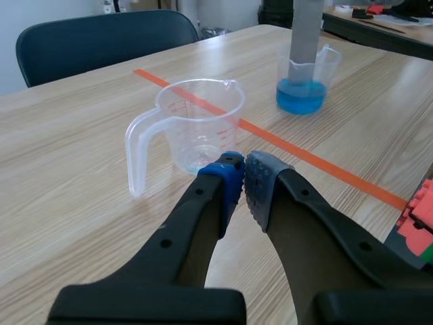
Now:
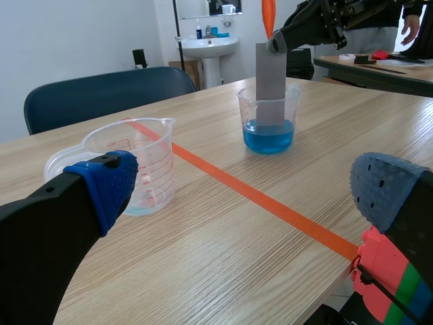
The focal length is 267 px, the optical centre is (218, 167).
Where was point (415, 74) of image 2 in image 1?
[411, 34]
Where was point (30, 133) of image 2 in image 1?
[29, 83]
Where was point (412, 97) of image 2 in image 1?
[413, 58]
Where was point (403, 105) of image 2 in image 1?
[407, 67]
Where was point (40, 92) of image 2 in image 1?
[34, 34]
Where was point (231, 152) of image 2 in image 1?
[264, 111]
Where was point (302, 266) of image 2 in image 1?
[365, 216]
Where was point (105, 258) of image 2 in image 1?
hidden
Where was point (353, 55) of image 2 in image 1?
[349, 7]
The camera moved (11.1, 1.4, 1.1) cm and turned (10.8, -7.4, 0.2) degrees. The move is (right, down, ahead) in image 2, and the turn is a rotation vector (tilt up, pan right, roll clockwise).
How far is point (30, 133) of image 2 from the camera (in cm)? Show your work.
Match in image 1: (29, 83)
Lens distortion: small
Corrected for the turn = (29, 83) rotated by (-10.8, 7.4, -0.2) degrees = (82, 141)
Disparity in x = 82 - 30 = 52 px
Pixels from centre = 82 - 218 = -136 px
Depth = (focal length * move right - pixels from centre * move ahead) / disparity = (267 * 11.1 - (-136) * 1.1) / 52 = (2963.7 - (-149.6)) / 52 = 3113.3 / 52 = 59.9 cm
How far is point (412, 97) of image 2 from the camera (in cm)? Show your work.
Match in image 1: (413, 58)
Lens distortion: small
Corrected for the turn = (413, 58) rotated by (-10.8, 7.4, -0.2) degrees = (457, 104)
Disparity in x = 457 - 412 = 45 px
Pixels from centre = 457 - 218 = 239 px
Depth = (focal length * move right - pixels from centre * move ahead) / disparity = (267 * 11.1 - 239 * 1.1) / 45 = (2963.7 - 262.9) / 45 = 2700.8 / 45 = 60.0 cm
